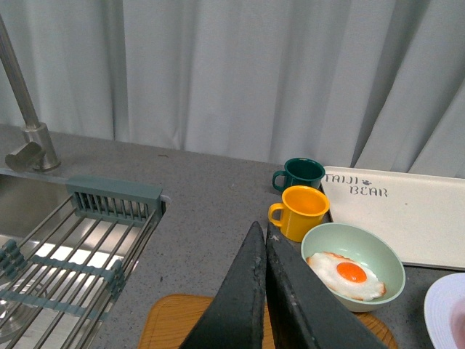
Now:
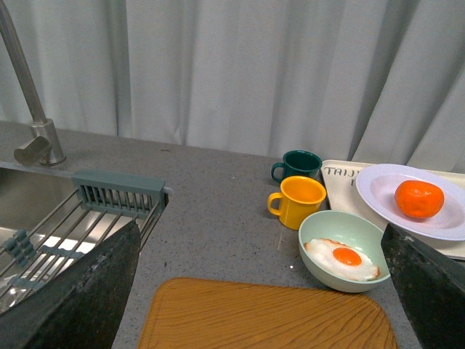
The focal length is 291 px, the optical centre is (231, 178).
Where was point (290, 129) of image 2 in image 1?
[291, 135]
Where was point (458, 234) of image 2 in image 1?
out of view
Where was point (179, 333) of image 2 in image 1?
out of view
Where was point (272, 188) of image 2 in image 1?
[273, 197]
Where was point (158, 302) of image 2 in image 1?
[153, 322]
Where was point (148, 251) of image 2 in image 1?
[143, 264]
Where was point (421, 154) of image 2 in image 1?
[425, 160]
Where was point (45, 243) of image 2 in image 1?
[37, 253]
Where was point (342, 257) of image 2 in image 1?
[346, 273]
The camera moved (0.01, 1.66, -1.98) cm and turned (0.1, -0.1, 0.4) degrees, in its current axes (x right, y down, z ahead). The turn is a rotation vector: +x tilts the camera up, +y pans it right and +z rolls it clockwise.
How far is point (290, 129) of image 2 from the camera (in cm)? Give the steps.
Same point in image 1: (291, 135)
Lens distortion: small
With the camera's turn undone = (291, 135) rotated by (-0.1, 0.1, -0.4) degrees = (291, 135)
Parallax in y = 135 - 129 = 6 px, too small to triangulate
Depth by eye ~ 66.6 cm
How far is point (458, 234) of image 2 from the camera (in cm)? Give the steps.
Same point in image 1: out of view, so can't triangulate
Depth by eye ~ 49.7 cm
